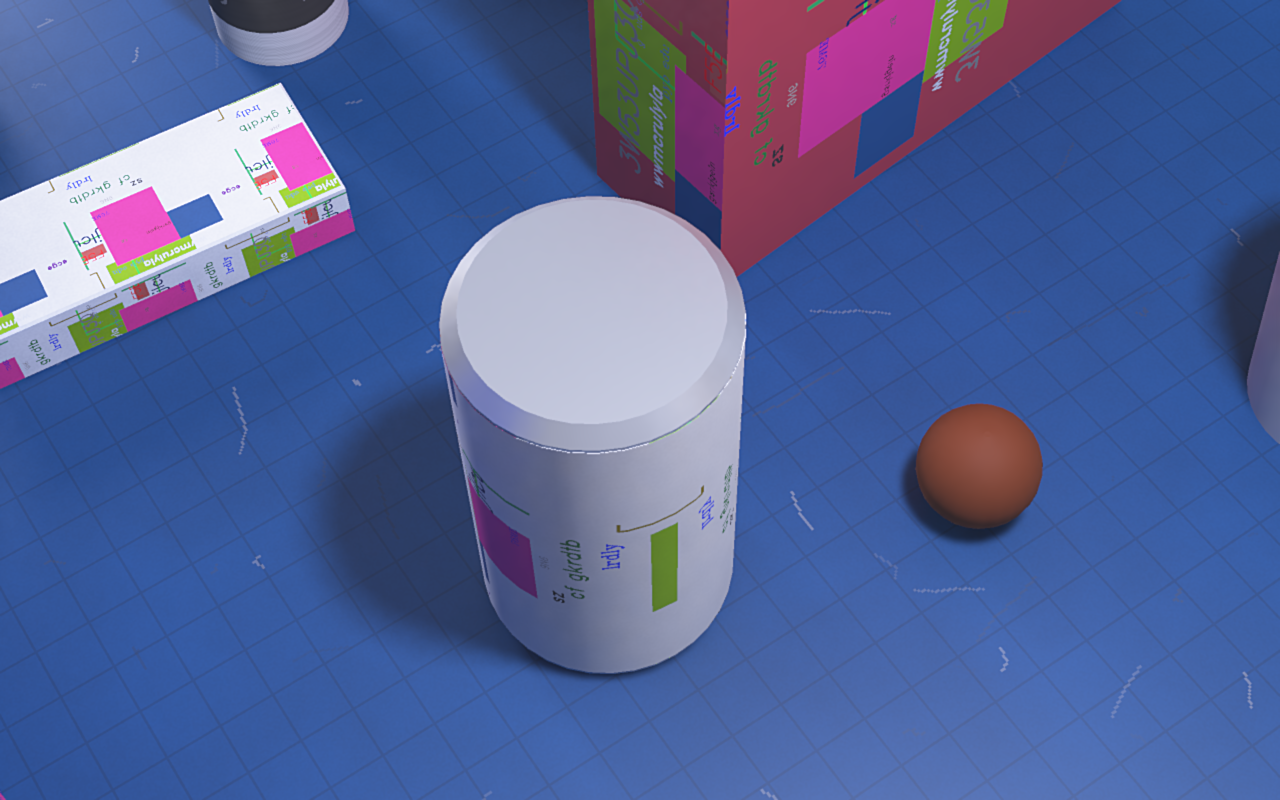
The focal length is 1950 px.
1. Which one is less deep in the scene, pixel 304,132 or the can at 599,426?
The can at 599,426
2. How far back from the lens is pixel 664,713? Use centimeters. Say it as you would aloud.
Fifty centimetres
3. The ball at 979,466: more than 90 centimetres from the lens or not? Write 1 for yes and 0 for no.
0
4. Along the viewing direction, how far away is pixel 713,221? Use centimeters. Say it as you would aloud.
Fifty-four centimetres
